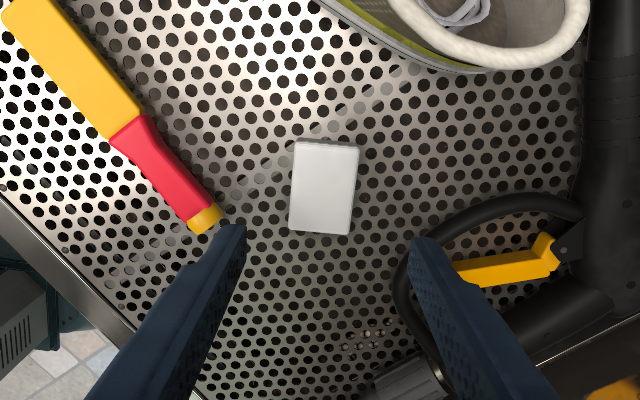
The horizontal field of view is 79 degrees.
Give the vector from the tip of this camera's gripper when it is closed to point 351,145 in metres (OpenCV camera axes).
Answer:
(0.018, -0.057, 0.092)

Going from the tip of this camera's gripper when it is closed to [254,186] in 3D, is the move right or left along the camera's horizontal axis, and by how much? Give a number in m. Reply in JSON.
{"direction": "left", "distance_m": 0.052}

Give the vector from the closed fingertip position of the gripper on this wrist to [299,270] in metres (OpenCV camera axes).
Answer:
(-0.028, 0.062, 0.291)

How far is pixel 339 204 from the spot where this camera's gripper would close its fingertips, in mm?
103

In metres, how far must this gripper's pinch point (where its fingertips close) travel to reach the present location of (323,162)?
0.103

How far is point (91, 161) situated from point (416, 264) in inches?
9.66

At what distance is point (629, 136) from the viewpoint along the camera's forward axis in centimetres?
23.4

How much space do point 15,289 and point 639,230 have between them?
91.4 centimetres

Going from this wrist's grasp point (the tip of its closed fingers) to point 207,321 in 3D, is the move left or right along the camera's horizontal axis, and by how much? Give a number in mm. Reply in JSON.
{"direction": "left", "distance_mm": 35}

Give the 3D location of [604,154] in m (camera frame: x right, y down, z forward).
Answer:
(0.179, -0.029, 0.244)

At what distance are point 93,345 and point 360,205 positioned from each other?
1182 mm

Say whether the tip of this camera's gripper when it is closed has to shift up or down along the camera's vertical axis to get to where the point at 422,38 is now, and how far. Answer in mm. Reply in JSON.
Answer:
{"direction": "up", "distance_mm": 101}

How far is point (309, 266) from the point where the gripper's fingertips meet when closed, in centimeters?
29.5

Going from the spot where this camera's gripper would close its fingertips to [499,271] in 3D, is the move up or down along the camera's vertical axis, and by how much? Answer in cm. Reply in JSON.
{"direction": "down", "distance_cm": 3.0}

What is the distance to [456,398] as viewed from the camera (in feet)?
1.035

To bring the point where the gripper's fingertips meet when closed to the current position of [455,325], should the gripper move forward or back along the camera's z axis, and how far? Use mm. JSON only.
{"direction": "back", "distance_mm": 58}

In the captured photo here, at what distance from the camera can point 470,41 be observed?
175 millimetres

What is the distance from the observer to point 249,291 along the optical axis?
313 mm

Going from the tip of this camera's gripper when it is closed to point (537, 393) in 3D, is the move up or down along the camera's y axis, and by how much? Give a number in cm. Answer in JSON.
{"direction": "down", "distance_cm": 2.1}

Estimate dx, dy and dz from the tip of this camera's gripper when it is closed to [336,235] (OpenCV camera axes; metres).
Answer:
(0.009, 0.006, 0.130)
